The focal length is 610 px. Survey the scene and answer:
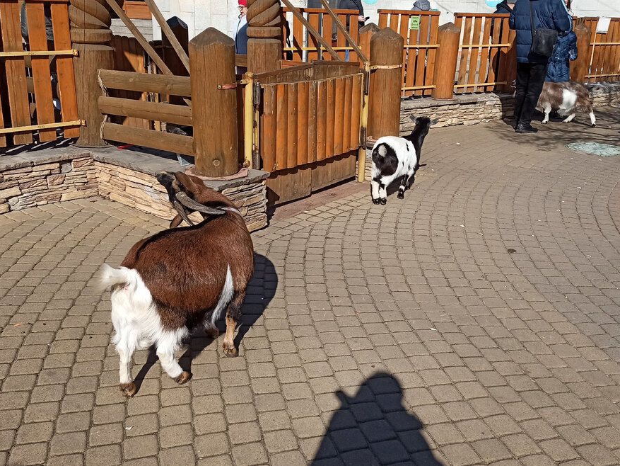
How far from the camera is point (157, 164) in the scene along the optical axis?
6664 millimetres

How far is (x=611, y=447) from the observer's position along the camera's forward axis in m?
3.47

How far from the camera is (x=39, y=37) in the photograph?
21.9 feet

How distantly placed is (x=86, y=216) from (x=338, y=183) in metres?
3.31

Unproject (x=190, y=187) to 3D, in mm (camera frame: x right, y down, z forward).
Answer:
(-833, -318, 4266)

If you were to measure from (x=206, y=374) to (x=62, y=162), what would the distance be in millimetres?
3951

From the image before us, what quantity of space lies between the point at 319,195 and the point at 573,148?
5593 mm

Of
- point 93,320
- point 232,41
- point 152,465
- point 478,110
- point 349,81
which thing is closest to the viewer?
point 152,465

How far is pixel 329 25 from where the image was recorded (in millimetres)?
10894

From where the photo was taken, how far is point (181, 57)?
6.24 meters

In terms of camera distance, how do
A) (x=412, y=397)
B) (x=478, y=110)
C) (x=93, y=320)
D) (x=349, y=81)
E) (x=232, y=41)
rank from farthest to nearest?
(x=478, y=110), (x=349, y=81), (x=232, y=41), (x=93, y=320), (x=412, y=397)

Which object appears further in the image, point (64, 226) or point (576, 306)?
point (64, 226)

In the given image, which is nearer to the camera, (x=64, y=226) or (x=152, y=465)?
(x=152, y=465)

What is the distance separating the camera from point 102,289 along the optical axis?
3.17 metres

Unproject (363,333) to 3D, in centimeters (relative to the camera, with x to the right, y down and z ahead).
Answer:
(41, 76, 461)

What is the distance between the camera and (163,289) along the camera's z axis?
3.42 meters

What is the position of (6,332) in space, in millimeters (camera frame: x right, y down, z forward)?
(-2157, 705, 4360)

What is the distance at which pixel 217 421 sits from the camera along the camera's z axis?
358 centimetres

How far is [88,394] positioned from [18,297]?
1536 mm

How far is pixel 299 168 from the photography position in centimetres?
738

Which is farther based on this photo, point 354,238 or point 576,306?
point 354,238

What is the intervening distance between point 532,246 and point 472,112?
663cm

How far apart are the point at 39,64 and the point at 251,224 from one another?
115 inches
